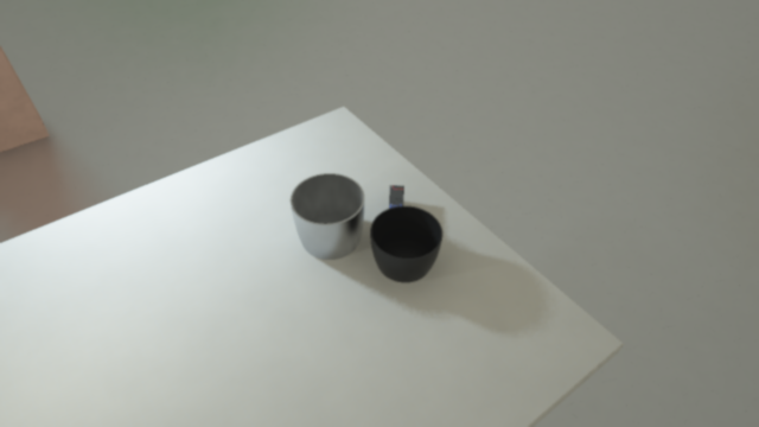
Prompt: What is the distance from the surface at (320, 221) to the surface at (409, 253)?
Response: ~17.2 cm

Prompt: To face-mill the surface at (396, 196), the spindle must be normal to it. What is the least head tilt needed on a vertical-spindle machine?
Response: ~0 degrees

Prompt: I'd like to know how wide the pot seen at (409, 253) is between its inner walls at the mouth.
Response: ~11.1 cm

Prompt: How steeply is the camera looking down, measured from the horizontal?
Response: ~46 degrees

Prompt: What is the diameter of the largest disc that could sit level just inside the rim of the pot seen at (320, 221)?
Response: ~11.5 cm

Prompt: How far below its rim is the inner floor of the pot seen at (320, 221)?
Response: ~8.9 cm

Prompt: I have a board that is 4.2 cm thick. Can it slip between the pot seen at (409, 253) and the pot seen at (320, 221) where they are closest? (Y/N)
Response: N

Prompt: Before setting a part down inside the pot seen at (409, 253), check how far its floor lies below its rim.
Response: ~7.1 cm

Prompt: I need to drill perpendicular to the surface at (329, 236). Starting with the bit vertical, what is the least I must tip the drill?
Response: ~87 degrees

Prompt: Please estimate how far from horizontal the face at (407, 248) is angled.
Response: ~0 degrees

